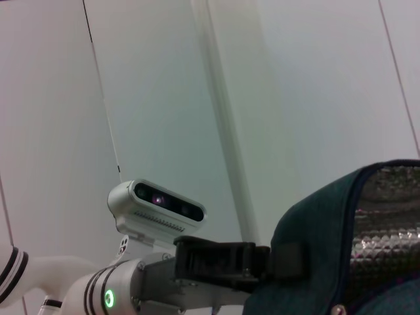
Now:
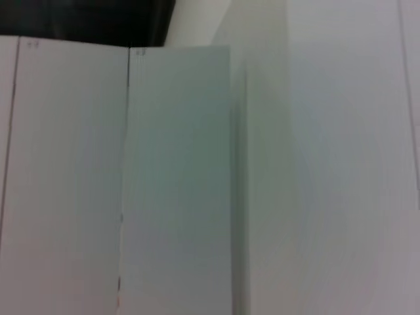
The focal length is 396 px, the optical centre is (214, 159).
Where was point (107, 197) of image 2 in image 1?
[100, 146]
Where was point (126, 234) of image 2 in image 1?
[126, 177]
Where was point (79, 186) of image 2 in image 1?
[69, 141]
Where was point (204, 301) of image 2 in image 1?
[213, 221]
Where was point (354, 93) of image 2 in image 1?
out of view
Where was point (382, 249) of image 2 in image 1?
[368, 116]
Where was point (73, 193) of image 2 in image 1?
[65, 149]
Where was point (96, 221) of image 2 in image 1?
[94, 171]
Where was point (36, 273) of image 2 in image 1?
[50, 229]
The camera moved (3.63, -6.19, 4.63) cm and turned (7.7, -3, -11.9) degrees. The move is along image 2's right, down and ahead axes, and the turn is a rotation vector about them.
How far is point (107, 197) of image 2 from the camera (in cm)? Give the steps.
Same point in image 1: (100, 146)
Lens distortion: small
Corrected for the turn = (100, 146) rotated by (-7.7, 3, 11.9) degrees = (122, 178)
Parallax in y = 178 - 197 = -19 px
Pixels from centre = 178 - 159 = 19 px
Depth = (focal length × move down - pixels from centre × move ahead) / parallax = (396 × (-6.19) - 19 × 4.63) / (-19) = (-2451.24 - 87.97) / (-19) = -2539.21 / (-19) = 133.6 cm
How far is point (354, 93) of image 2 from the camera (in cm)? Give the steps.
Same point in image 1: out of view, so can't triangulate
Depth by eye ≈ 69.7 cm
